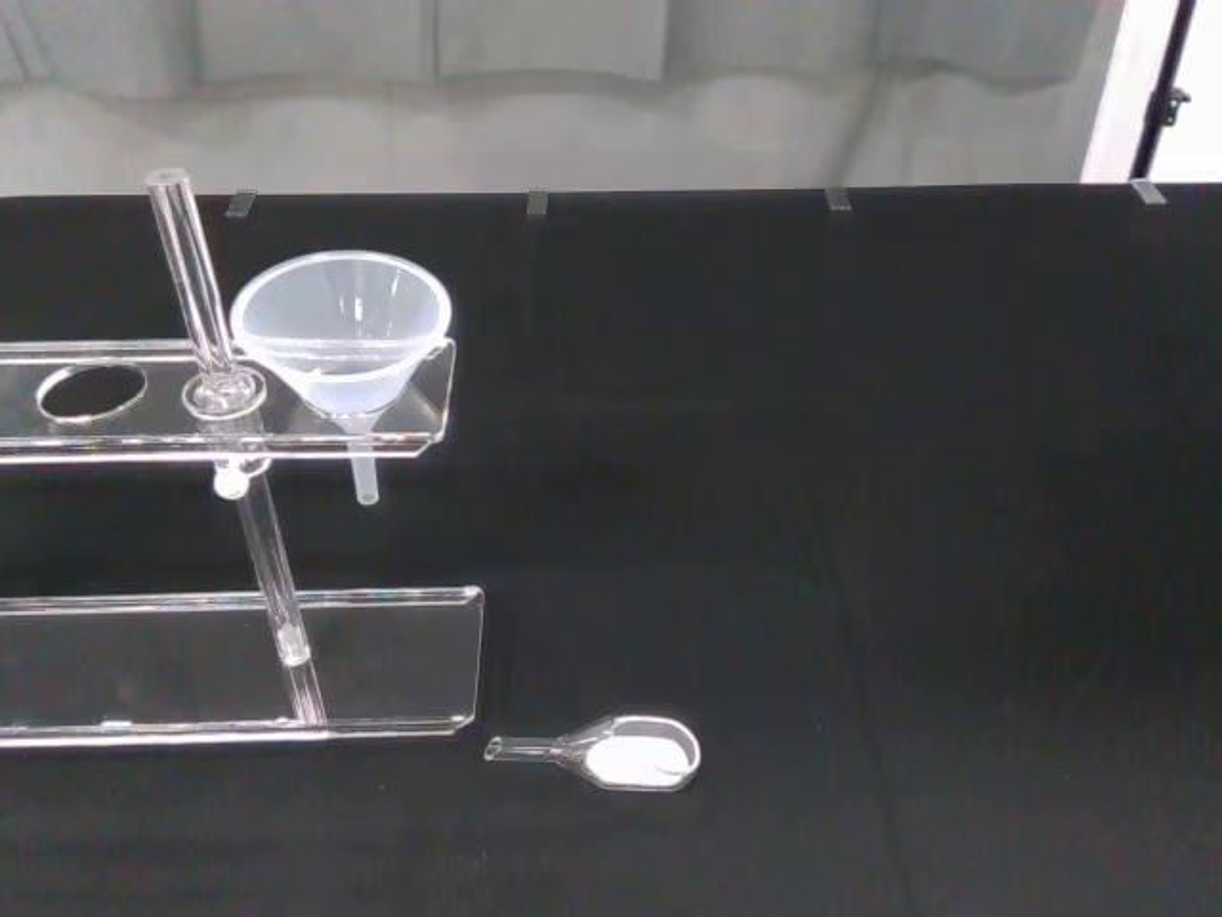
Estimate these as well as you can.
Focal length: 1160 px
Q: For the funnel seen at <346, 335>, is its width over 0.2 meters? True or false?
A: False.
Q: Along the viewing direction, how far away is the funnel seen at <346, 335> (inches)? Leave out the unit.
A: 20.3
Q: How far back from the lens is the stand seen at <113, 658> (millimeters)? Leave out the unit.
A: 636
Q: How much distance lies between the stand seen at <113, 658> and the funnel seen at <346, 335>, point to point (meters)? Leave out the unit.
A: 0.254
